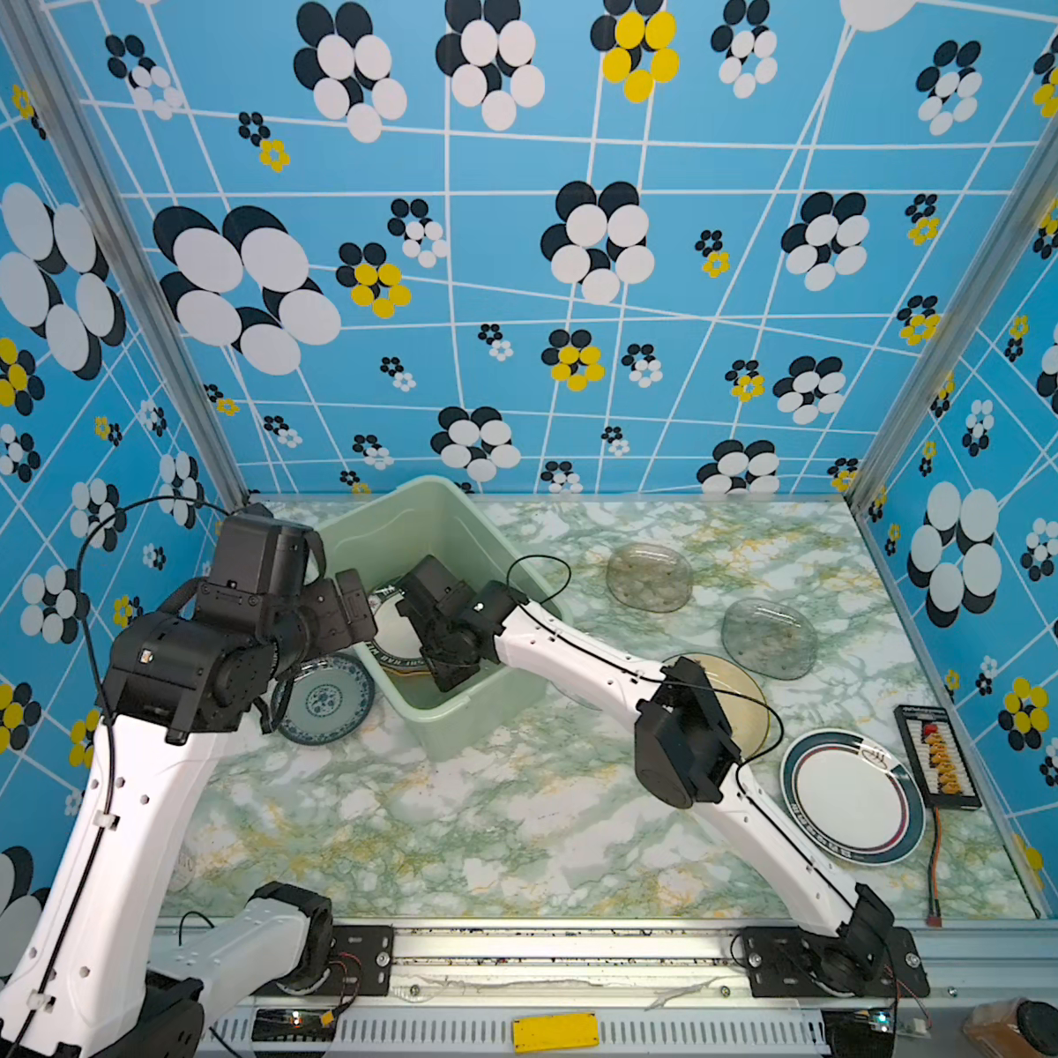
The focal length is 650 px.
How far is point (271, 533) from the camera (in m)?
0.46
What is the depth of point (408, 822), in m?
0.86
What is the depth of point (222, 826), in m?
0.85
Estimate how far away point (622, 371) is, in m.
1.06
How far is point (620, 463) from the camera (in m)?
1.21
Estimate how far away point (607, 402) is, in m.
1.12
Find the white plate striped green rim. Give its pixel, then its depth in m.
(836, 779), 0.911 m
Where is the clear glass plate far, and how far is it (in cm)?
(650, 577), 111.4 cm
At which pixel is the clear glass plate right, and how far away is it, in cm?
(770, 638), 103.8 cm
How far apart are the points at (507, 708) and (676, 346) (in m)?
0.62
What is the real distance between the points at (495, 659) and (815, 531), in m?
0.75
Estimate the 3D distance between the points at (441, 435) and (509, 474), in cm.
15.3
